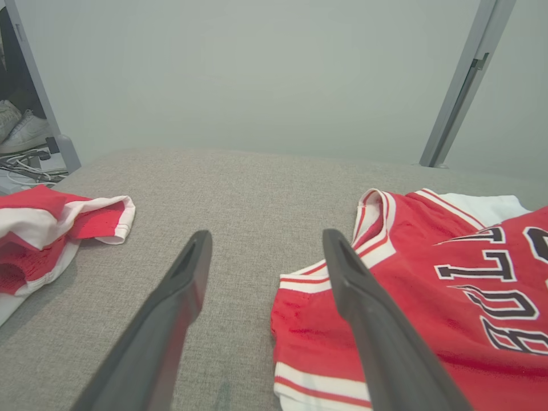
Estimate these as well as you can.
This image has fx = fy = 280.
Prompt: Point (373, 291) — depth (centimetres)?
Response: 7.4 cm

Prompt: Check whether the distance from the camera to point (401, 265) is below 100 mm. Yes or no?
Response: No

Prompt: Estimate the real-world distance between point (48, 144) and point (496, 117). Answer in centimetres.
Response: 152.8 cm

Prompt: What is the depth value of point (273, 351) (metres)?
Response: 0.173 m

